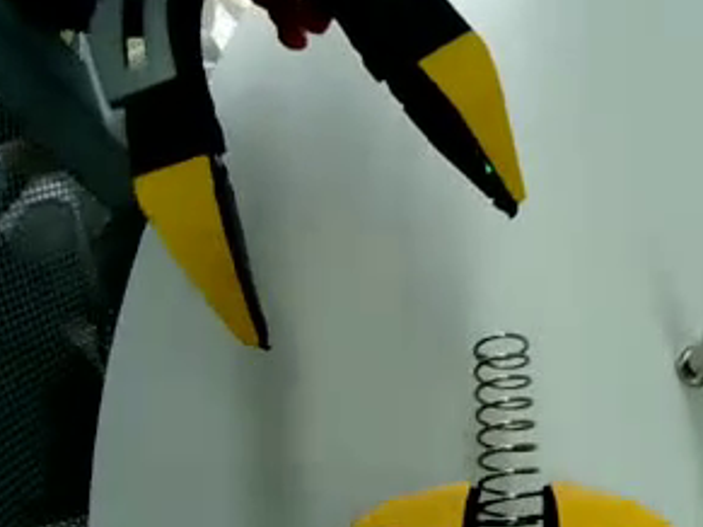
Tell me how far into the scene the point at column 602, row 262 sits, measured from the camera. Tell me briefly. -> That's 18.8 cm.
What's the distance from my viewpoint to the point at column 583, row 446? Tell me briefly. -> The depth is 15.2 cm.
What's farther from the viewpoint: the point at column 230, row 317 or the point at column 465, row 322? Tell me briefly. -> It's the point at column 465, row 322.
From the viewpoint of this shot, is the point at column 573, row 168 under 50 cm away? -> Yes
